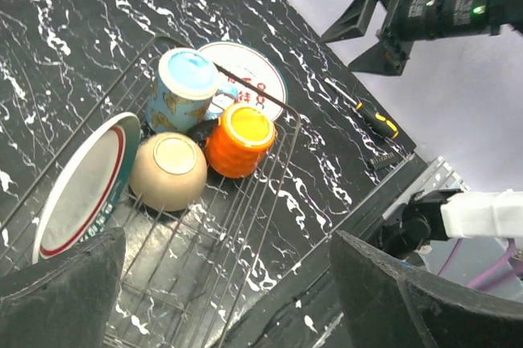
hand lateral shift for the blue mug: Left 6.0 centimeters.
left or right from the fingertips to the orange cup: Right.
gripper tip distance to the green-and-red rimmed plate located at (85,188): 30.6 centimeters.
sensor-to-blue mug distance: 44.5 centimeters.
the cream bowl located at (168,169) forward offset from the gripper tips along the approach axis: 23.2 centimeters.
the cream bowl left/right from fingers: Left 7.9 centimeters.
